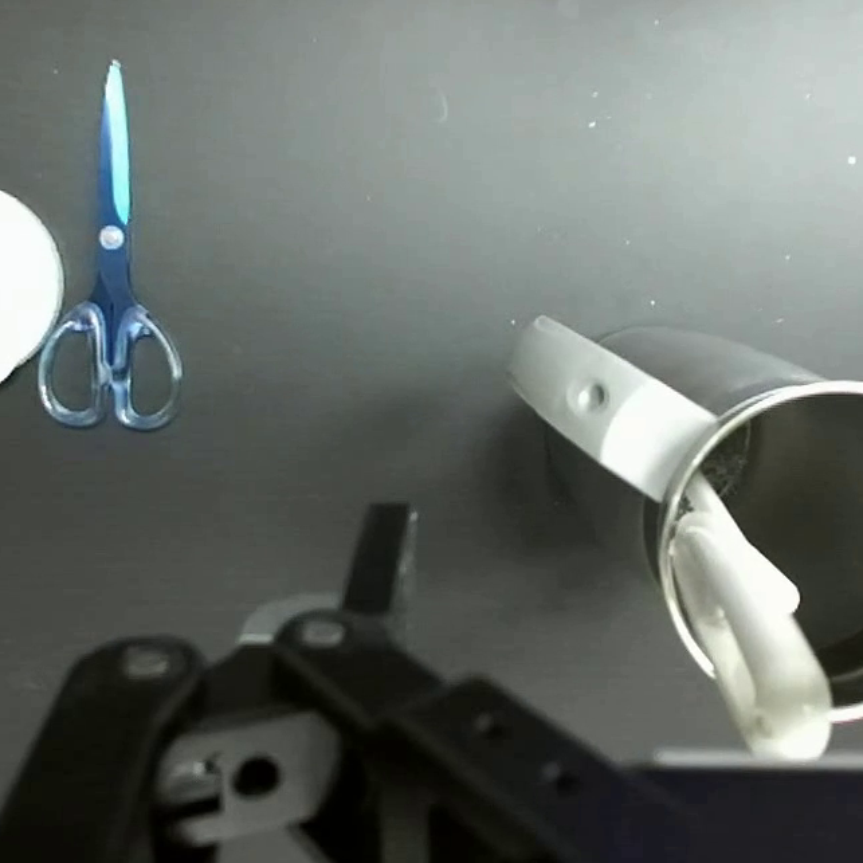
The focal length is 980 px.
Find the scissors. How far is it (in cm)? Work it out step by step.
Position in the image: (108, 316)
Opposite edges: (110, 65), (110, 412)
Apparent size = 412 − 65 = 347 px
Real size ≈ 15.5 cm
Distance from the camera = focal length × real size / apparent size = 980 × 15.5 / 347 = 43.8 cm
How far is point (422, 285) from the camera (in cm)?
45.6
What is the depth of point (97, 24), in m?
0.43
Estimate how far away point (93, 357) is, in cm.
45.2
